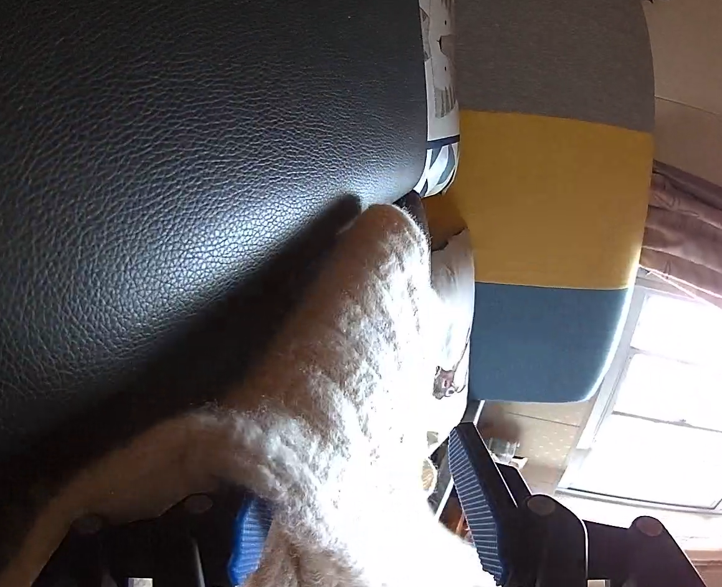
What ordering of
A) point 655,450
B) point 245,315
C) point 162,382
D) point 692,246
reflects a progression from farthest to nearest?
point 655,450
point 692,246
point 245,315
point 162,382

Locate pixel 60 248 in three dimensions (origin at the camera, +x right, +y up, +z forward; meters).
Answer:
(-0.067, 0.012, 0.065)

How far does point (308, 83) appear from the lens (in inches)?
5.36

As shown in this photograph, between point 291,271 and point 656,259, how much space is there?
992 mm

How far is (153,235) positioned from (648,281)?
1.228m

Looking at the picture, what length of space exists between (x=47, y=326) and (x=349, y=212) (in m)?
0.145

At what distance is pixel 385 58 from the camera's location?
7.42 inches

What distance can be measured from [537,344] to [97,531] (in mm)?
951

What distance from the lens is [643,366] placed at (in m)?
1.086

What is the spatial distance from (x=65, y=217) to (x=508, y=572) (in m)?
0.123

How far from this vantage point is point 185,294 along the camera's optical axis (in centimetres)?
10.4

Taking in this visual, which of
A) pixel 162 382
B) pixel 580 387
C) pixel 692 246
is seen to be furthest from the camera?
pixel 580 387

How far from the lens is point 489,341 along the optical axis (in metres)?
0.893

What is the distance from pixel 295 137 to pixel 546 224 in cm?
72.2

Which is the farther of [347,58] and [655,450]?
[655,450]

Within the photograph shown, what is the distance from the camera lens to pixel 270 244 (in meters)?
0.137

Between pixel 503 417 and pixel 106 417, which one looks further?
pixel 503 417

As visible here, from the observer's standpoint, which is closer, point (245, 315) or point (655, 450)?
point (245, 315)

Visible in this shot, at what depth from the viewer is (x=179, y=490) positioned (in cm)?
8.1

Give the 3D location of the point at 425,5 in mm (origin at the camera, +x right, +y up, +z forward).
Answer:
(84, 393, 404)

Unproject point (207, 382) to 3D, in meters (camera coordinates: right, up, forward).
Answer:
(-0.050, -0.028, 0.116)

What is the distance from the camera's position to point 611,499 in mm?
1362

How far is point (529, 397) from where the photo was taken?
3.146 feet
